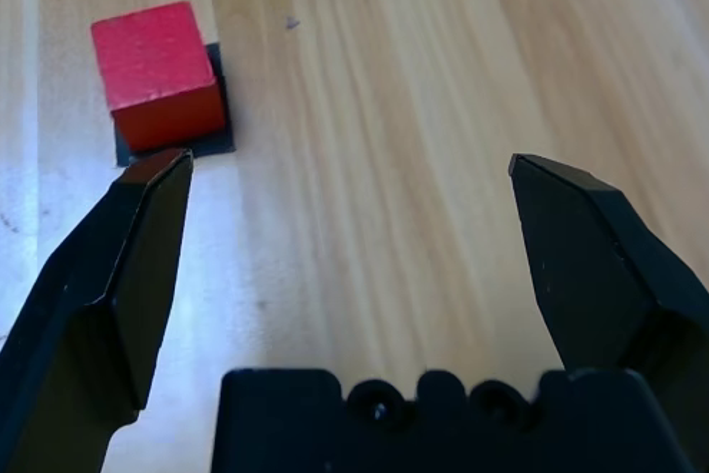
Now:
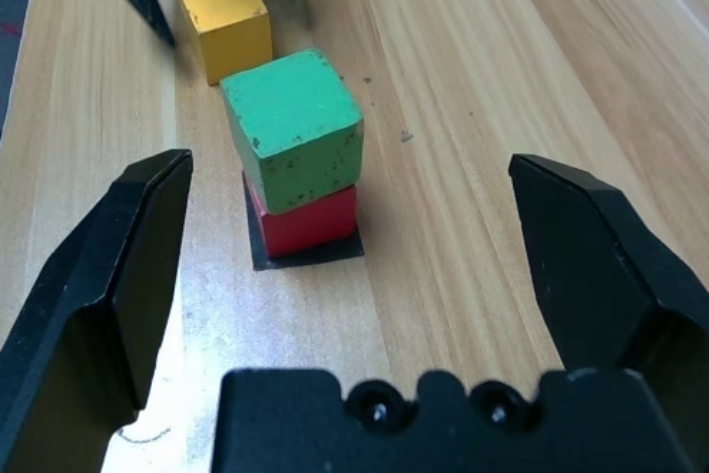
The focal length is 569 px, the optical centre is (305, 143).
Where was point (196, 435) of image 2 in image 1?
hidden
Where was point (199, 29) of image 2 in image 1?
out of view
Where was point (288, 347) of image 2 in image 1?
hidden
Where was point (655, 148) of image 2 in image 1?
[549, 42]
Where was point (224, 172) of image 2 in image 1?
[90, 60]
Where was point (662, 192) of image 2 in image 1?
[548, 89]
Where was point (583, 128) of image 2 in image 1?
[480, 19]
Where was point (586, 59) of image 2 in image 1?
out of view
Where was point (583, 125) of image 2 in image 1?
[481, 15]
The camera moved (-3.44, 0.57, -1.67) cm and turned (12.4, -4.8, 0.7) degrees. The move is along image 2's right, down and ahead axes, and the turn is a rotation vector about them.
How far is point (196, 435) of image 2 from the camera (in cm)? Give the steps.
Same point in image 1: hidden, so can't triangulate
Depth by eye ≈ 20.4 cm
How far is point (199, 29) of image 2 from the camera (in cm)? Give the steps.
Same point in image 1: out of view, so can't triangulate
Depth by eye ≈ 28.7 cm
